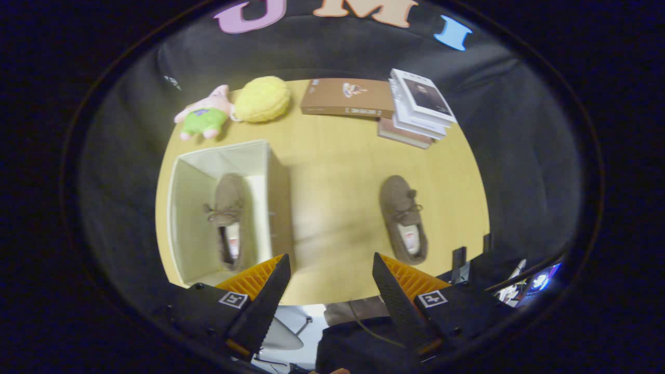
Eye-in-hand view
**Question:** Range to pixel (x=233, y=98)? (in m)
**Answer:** 0.465

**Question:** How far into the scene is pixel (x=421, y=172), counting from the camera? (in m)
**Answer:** 0.442

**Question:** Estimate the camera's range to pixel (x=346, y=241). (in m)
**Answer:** 0.362

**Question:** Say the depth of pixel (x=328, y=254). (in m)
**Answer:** 0.350

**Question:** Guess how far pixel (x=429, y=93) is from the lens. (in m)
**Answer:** 0.402

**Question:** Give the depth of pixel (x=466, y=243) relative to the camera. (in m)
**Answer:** 0.401

